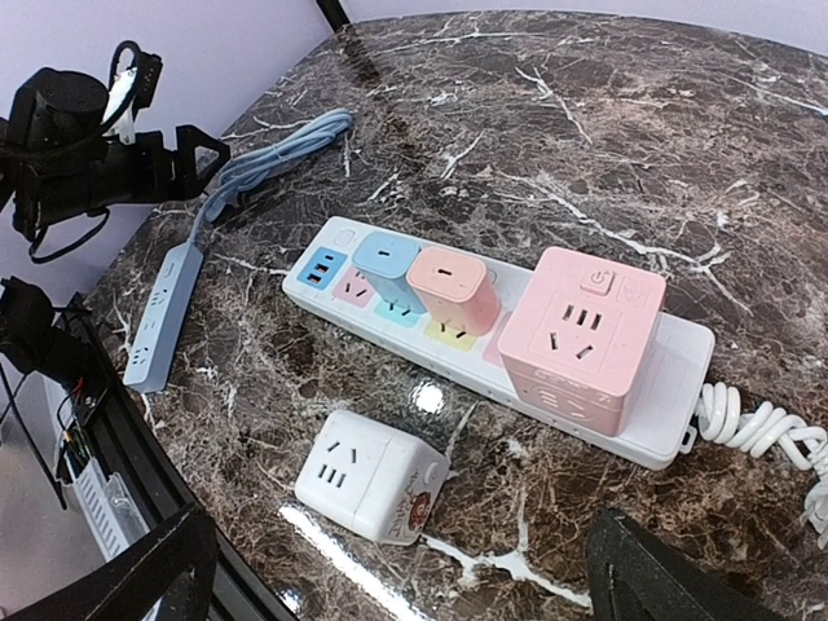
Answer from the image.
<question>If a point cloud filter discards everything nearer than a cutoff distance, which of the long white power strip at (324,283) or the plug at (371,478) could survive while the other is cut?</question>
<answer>The long white power strip.</answer>
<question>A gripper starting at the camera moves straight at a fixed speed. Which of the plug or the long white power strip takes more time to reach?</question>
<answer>The long white power strip.</answer>
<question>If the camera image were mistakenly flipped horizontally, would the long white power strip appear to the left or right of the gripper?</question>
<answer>Right.</answer>
